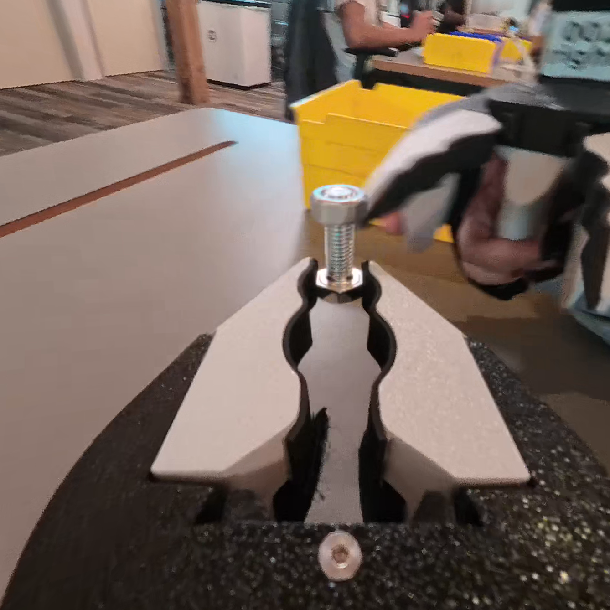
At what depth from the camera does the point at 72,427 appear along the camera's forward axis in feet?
0.648

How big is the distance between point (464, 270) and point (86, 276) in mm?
275

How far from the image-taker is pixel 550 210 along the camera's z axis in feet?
0.577

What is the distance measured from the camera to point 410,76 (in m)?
1.540

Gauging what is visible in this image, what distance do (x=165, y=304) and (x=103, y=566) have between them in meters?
0.233

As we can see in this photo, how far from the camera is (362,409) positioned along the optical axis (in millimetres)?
210

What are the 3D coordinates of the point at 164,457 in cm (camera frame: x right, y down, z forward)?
(-2.4, 2.7, 6.9)

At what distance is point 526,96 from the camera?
16.9 centimetres

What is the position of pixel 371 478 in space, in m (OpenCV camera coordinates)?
(0.034, 0.085, 0.178)

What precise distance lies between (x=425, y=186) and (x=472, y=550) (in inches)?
5.31

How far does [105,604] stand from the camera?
4.8cm

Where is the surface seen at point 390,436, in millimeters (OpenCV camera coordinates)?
(17, 25, 69)

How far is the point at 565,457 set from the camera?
0.063 meters

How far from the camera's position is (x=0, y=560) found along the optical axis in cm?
15.3

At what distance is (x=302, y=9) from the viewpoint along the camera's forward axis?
172.1cm

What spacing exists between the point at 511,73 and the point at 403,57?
0.472 metres
